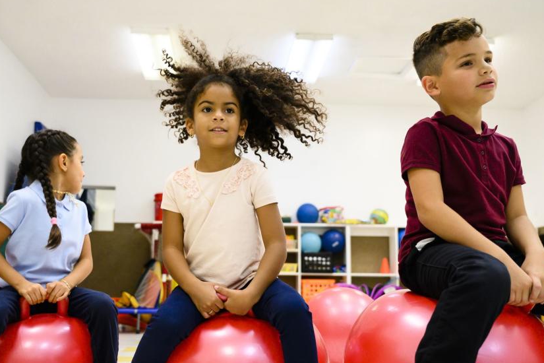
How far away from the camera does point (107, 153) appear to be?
787 cm

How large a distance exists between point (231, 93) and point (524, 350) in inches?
50.2

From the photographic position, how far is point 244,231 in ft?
6.49

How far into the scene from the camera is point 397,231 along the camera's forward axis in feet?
25.4

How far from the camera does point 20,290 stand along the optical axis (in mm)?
2062

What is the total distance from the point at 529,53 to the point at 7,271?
622 centimetres

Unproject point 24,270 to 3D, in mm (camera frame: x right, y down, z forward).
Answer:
(-990, 353, 2224)

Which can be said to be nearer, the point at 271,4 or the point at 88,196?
the point at 271,4

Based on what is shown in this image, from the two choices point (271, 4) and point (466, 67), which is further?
point (271, 4)

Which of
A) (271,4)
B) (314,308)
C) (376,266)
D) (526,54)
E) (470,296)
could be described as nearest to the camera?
(470,296)

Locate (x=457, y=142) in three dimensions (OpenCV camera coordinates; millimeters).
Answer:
(558, -117, 1759)

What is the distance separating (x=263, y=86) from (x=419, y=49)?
1.97ft

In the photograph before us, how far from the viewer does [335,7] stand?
18.2 ft

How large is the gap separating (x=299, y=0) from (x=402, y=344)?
441 centimetres

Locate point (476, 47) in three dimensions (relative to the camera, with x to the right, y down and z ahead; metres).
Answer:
(0.63, -0.41, 1.83)

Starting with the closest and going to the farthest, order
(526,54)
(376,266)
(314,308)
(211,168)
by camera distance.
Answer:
(211,168) → (314,308) → (526,54) → (376,266)

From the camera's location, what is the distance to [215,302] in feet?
5.82

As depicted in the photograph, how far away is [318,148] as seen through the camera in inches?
326

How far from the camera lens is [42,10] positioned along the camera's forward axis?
5.51 m

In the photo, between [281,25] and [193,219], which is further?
[281,25]

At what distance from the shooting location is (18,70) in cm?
670

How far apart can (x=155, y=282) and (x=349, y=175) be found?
129 inches

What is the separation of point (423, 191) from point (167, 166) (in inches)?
258
